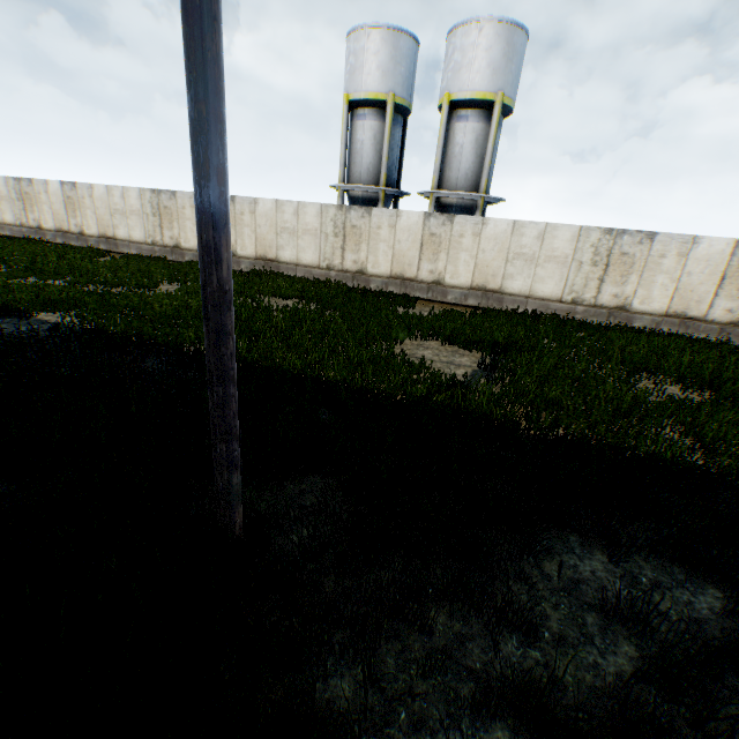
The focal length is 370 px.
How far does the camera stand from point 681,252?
44.0 feet

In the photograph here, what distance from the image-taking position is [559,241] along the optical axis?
14562mm

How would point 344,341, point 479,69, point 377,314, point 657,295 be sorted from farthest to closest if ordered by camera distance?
point 479,69 > point 657,295 > point 377,314 > point 344,341

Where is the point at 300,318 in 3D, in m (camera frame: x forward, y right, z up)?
(11.12, -2.07, 1.55)

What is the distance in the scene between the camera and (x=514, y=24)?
695 inches

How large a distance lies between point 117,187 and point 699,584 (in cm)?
2738

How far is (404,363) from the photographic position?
8422mm

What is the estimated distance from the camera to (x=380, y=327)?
10953mm

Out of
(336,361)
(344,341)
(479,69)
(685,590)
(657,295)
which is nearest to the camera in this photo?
(685,590)

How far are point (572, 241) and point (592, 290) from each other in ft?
6.88

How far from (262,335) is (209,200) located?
6.95 m

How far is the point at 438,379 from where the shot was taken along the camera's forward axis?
7641 mm

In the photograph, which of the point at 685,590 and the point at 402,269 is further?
the point at 402,269

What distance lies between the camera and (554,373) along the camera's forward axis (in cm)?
848

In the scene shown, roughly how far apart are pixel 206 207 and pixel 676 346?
1433cm

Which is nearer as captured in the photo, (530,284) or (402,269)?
(530,284)

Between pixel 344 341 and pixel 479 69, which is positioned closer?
pixel 344 341

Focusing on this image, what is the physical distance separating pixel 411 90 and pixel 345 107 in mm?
3873

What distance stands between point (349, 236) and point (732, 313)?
15266mm

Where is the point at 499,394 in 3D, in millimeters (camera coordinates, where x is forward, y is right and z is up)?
(7500, 2637, -504)

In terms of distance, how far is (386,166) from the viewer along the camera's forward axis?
70.1ft

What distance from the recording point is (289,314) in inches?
456

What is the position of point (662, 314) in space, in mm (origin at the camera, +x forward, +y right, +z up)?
(14195, 11245, 2107)
